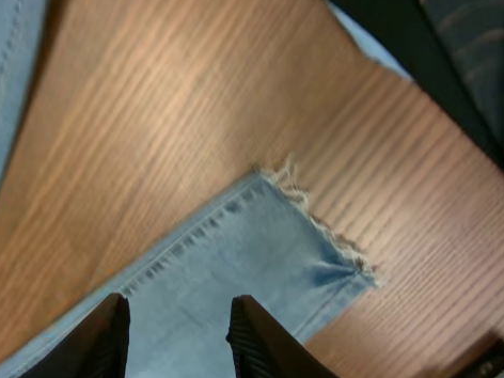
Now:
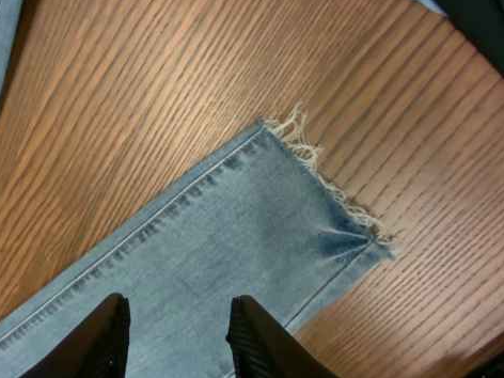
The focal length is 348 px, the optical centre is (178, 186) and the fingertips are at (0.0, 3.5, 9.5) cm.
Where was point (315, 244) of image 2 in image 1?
[308, 276]
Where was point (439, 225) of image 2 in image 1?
[415, 257]
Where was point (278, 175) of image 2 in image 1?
[273, 217]
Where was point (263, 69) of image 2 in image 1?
[257, 124]
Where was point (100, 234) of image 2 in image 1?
[109, 273]
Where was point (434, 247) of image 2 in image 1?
[411, 275]
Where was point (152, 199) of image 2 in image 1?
[157, 239]
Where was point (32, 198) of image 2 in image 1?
[42, 240]
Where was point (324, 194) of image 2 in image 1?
[315, 233]
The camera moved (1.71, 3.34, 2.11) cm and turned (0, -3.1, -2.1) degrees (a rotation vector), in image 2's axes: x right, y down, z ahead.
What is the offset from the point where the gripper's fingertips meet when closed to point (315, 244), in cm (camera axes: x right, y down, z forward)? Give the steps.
Match in image 1: (308, 276)
Lens distortion: small
With the camera's turn undone = (308, 276) rotated by (0, 3.1, 2.1) degrees = (326, 283)
Shift in y = 283 - 244 = 39 px
Pixels from centre = 283 - 186 = 97 px
Depth = (focal length · move down - pixels from centre · move ahead) / shift = (348 · 3.34 - 97 · 2.11) / 39 = (1162.32 - 204.67) / 39 = 957.65 / 39 = 24.6 cm
Right of the camera = (x - centre x) · depth / focal length = (315 - 178) · 24.6 / 348 = 9.7 cm
Down from the camera = (y - centre y) · depth / focal length = (244 - 186) · 24.6 / 348 = 4.1 cm
From the fingertips = (right, down, depth) - fingertips = (9.7, 4.1, 24.6) - (0.0, 3.5, 9.5) = (9.7, 0.6, 15.1) cm
Between the fingers? no
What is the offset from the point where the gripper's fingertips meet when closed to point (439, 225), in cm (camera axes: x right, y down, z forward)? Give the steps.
Match in image 1: (415, 257)
Lens distortion: small
With the camera's turn undone = (415, 257) rotated by (0, 3.1, 2.1) degrees = (441, 269)
Shift in y = 269 - 225 = 44 px
Pixels from centre = 269 - 186 = 83 px
Depth = (focal length · move down - pixels from centre · move ahead) / shift = (348 · 3.34 - 83 · 2.11) / 44 = (1162.32 - 175.13) / 44 = 987.19 / 44 = 22.4 cm
Right of the camera ≈ 17.0 cm
Down from the camera ≈ 2.6 cm
From the fingertips = (right, down, depth) - fingertips = (17.0, 2.6, 22.4) - (0.0, 3.5, 9.5) = (17.0, -0.9, 12.9) cm
Between the fingers? no
